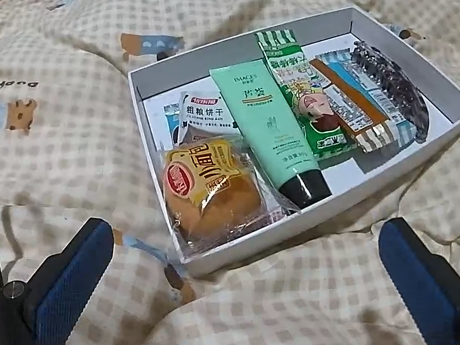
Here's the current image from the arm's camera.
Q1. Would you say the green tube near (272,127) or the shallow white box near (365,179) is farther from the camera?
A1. green tube

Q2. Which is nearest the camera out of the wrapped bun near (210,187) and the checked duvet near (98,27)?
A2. wrapped bun

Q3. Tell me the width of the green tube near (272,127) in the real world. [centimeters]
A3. 4.2

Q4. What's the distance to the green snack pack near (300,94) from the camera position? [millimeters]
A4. 257

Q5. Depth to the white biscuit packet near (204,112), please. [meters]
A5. 0.254

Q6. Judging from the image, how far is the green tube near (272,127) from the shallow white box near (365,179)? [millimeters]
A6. 79

